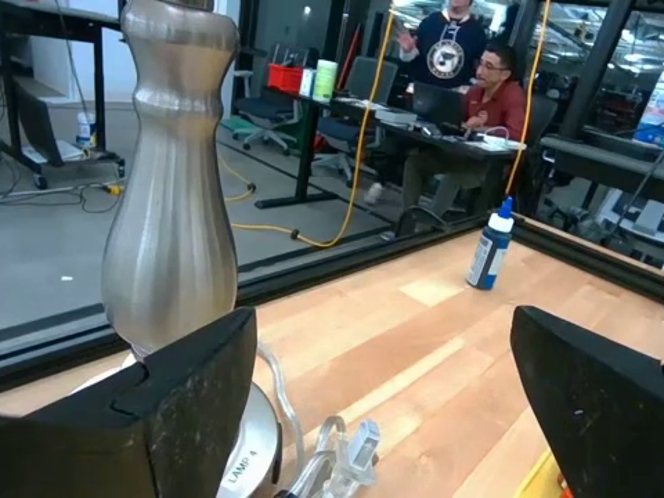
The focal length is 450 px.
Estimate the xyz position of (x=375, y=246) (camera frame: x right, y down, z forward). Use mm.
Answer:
(58, -3, 597)

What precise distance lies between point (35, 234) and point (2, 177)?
2.685 feet

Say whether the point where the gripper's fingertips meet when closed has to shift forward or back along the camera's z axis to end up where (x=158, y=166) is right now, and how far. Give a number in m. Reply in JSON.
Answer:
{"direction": "forward", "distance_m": 0.053}

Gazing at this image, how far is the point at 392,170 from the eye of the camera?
9.089ft

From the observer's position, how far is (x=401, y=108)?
2.431 metres

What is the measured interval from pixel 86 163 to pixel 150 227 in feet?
10.033

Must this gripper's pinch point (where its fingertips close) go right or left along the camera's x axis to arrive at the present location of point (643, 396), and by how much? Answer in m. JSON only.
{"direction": "right", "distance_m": 0.031}

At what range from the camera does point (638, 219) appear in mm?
2284

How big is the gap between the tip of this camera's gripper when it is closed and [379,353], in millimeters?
304

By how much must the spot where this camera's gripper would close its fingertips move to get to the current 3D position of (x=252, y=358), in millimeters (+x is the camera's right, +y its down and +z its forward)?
(-32, 5, -6)

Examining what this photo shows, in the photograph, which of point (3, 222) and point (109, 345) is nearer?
point (109, 345)

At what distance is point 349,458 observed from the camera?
0.268m

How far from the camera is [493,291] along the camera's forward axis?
565 millimetres

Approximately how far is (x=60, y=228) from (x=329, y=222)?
1.449m

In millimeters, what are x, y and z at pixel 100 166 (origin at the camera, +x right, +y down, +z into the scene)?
(-1500, -533, 2937)

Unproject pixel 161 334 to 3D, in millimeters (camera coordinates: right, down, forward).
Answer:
(-65, 33, 172)

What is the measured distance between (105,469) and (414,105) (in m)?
2.383

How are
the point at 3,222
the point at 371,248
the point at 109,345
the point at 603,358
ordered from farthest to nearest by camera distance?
the point at 3,222 > the point at 371,248 > the point at 109,345 > the point at 603,358

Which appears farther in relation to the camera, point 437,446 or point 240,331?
point 437,446

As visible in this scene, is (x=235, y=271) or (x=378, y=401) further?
(x=378, y=401)

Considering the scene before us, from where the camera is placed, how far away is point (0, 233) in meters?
2.093

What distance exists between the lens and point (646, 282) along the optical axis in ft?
2.172

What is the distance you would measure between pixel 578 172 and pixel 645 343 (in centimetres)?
68.5

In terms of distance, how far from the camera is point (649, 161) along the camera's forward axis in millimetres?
1070

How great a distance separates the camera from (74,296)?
1.757m

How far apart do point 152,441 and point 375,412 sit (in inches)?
11.52

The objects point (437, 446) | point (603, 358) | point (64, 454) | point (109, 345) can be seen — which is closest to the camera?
point (64, 454)
